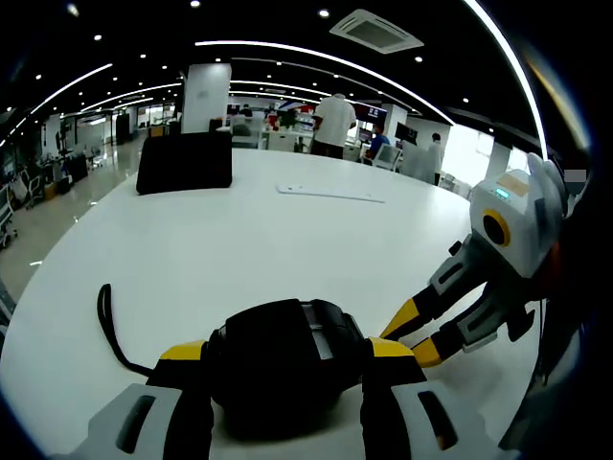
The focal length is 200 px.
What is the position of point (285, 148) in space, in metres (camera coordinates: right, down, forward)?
(-0.164, -1.502, 3.017)

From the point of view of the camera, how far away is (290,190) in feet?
1.421

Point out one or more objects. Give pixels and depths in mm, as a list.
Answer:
- case [288,357]: 70 mm

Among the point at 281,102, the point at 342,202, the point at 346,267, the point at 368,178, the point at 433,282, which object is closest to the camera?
the point at 433,282

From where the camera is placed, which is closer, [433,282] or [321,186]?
[433,282]

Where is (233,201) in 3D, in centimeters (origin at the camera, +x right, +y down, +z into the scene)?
(-11.3, -7.2, 34.9)

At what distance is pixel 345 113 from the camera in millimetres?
2070

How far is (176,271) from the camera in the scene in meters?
0.194

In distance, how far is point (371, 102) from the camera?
5149 millimetres

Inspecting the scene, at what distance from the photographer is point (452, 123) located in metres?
3.778

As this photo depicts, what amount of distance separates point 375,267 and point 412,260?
0.084m

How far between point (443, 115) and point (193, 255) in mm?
6415

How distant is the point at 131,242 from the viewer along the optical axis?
0.700ft

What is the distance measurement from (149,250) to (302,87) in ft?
21.845

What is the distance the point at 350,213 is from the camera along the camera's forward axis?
1.276ft

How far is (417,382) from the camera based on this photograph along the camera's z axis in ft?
0.179

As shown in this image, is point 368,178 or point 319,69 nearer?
point 368,178

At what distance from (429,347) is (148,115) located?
6.577m
